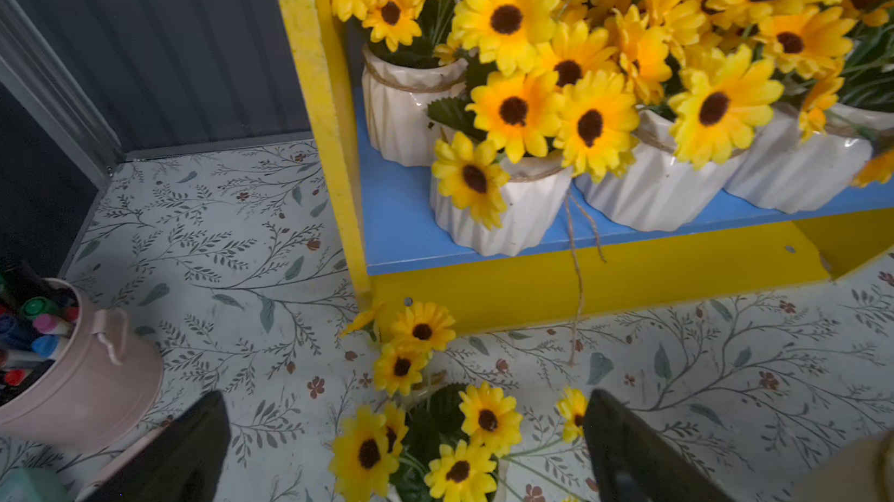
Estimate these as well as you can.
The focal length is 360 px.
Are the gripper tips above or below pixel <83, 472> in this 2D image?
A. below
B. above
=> B.
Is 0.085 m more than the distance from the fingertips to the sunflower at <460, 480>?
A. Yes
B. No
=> B.
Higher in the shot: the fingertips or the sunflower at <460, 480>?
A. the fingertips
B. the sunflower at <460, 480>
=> A.
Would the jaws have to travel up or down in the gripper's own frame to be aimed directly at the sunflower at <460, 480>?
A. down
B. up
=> A.
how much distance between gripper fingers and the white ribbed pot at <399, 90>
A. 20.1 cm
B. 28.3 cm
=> A.
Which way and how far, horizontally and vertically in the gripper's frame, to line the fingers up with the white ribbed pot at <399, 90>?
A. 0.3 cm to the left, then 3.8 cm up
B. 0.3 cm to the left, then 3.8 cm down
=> A.
